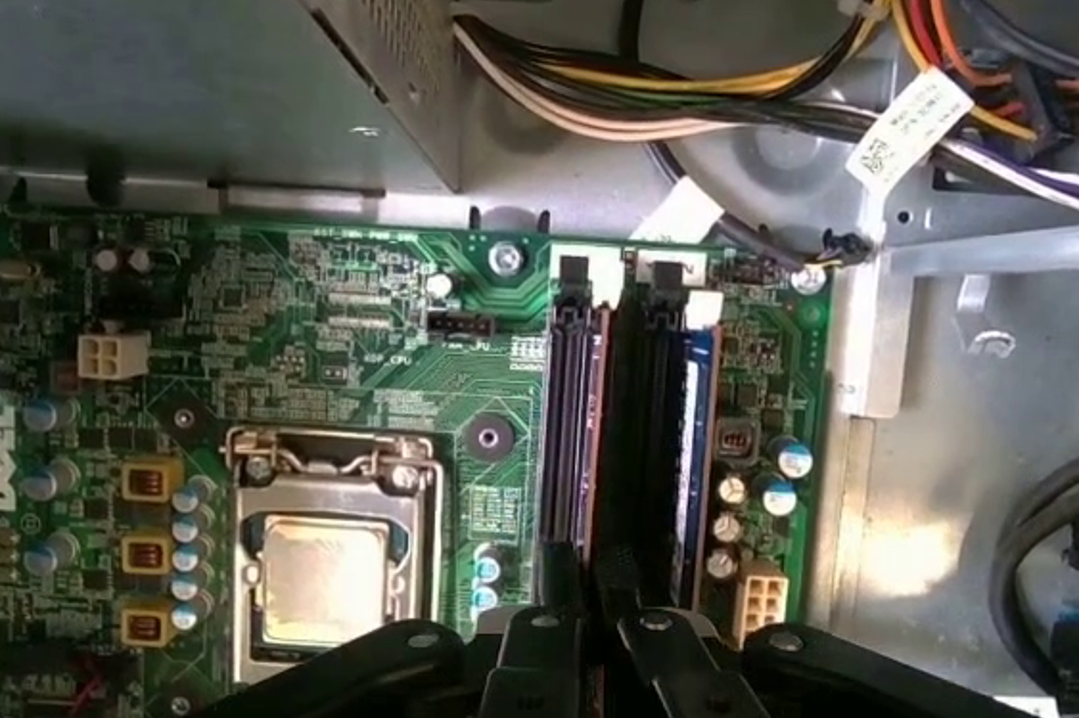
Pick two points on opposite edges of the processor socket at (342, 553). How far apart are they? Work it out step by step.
Actual span: about 5.0 cm
Endpoints: (235, 556), (440, 551)
Span in pixels = sqrt((440 - 235)^2 + (556 - 551)^2) = 205 px
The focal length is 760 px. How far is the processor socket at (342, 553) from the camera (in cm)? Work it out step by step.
Depth = focal length * actual span / span in pixels = 760 * 5.0 / 205 = 18.5 cm
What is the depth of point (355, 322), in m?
0.183
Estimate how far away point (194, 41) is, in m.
0.073
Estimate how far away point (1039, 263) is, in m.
0.125
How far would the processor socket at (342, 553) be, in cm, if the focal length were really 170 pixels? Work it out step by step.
Depth = focal length * actual span / span in pixels = 170 * 5.0 / 205 = 4.1 cm
